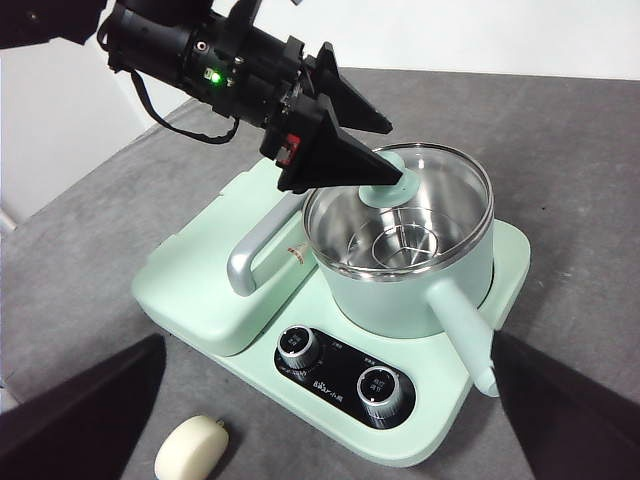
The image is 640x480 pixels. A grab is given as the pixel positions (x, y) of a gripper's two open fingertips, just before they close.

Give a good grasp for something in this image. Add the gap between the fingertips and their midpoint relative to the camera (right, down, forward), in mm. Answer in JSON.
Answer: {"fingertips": [[341, 378], [426, 414]], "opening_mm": 73, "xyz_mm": [41, 121, 350]}

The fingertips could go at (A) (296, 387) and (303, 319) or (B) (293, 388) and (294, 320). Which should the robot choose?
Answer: B

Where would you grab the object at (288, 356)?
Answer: [[276, 339], [327, 362]]

